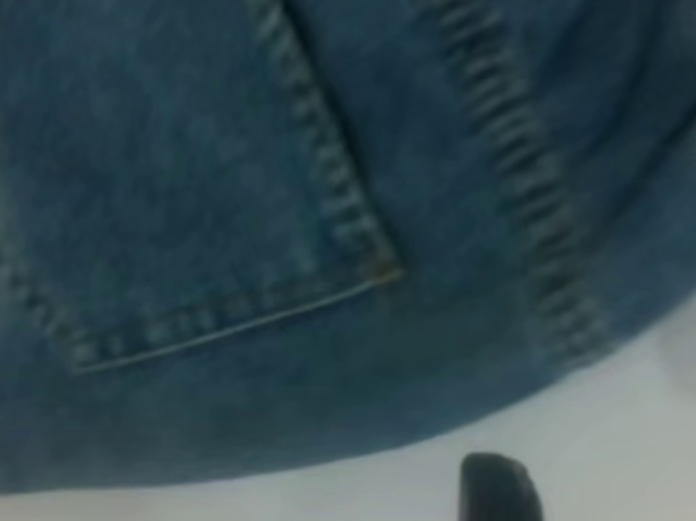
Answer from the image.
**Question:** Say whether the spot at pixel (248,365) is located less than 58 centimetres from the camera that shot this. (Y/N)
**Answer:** Y

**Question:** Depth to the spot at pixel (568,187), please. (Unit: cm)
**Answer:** 20.4

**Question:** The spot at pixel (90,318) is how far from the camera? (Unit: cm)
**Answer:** 27.3

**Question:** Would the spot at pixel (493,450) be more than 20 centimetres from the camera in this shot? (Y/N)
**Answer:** Y

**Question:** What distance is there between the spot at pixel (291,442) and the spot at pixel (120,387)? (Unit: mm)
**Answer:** 55

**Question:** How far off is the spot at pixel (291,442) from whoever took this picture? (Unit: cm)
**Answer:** 25.4

